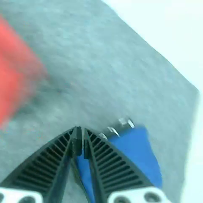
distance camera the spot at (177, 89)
57.5 centimetres
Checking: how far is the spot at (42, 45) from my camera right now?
36.3 centimetres
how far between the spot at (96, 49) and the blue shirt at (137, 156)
24.9 centimetres
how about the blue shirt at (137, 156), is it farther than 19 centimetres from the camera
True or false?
true
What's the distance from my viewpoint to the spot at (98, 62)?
43.0 centimetres
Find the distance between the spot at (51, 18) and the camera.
38.3 centimetres
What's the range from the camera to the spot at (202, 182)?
50.8 centimetres
